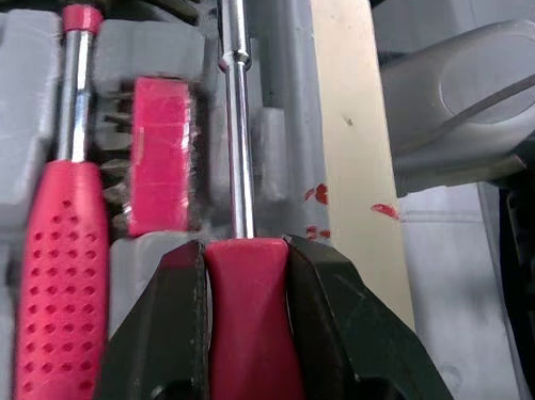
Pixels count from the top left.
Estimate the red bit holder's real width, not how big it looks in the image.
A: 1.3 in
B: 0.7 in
B
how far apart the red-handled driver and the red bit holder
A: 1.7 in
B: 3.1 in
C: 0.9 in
C
